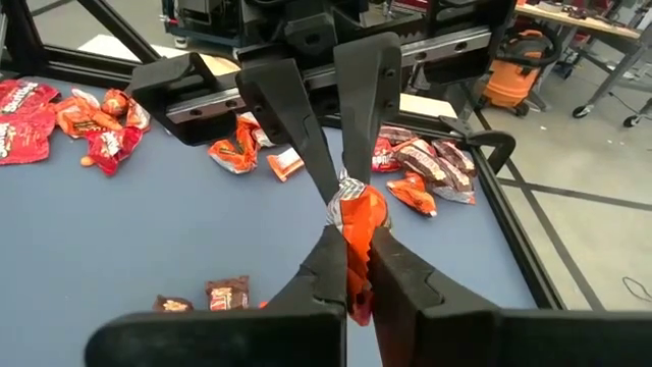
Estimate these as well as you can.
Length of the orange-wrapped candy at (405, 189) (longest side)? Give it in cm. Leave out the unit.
7.1

